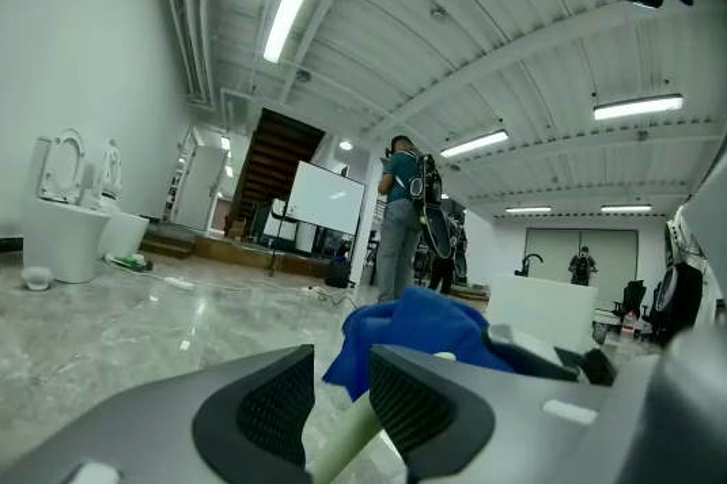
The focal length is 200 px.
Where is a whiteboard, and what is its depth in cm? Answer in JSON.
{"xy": [326, 199], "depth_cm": 298.7}
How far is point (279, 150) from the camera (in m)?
3.845
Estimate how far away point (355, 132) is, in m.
3.458
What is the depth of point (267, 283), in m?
2.021
